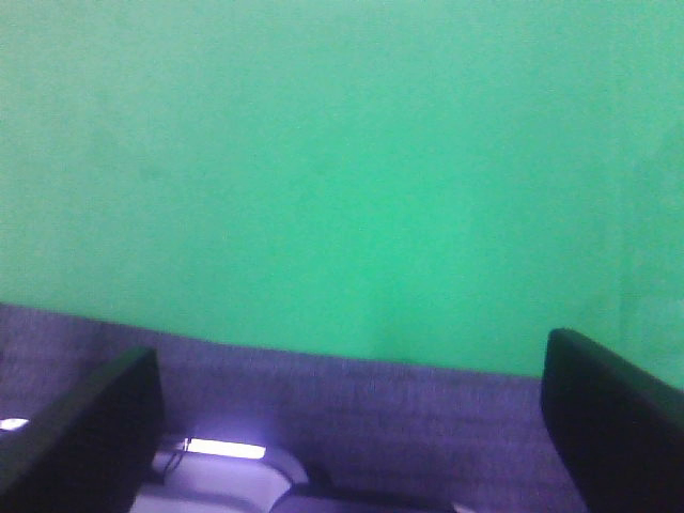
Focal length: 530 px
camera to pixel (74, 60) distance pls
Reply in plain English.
Looking through the camera, pixel (74, 60) is about 13.3 in away.
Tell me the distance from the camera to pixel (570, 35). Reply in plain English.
Pixel (570, 35) appears at a camera distance of 13.3 in.
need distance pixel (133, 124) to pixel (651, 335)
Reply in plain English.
The vector from pixel (133, 124) to pixel (651, 335) has a length of 12.9 in.
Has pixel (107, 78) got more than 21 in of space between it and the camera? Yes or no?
no
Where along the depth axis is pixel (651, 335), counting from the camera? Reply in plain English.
The camera depth at pixel (651, 335) is 11.9 in.
